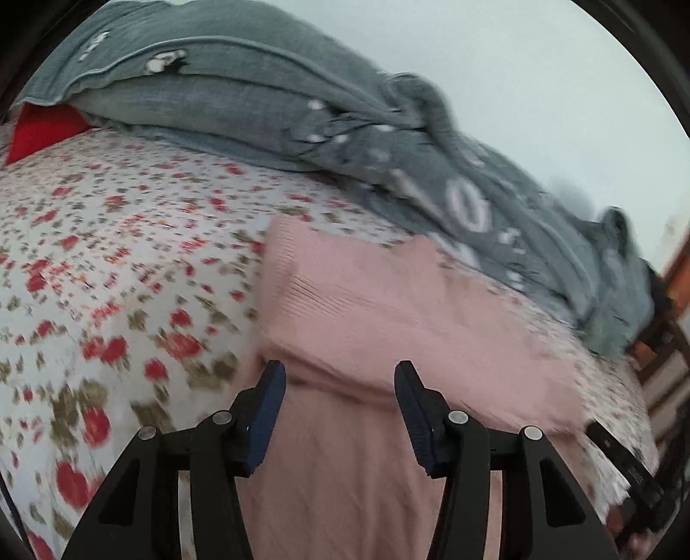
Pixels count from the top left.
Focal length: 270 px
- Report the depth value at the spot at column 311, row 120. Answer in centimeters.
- 29.9 centimeters.
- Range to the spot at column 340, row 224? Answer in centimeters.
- 32.2 centimeters.
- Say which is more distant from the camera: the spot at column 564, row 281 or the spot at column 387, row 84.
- The spot at column 564, row 281.
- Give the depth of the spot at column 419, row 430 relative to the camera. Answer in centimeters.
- 7.9 centimeters.
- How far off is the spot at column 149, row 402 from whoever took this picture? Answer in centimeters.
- 9.9 centimeters.
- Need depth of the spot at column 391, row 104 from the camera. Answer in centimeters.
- 33.1 centimeters.
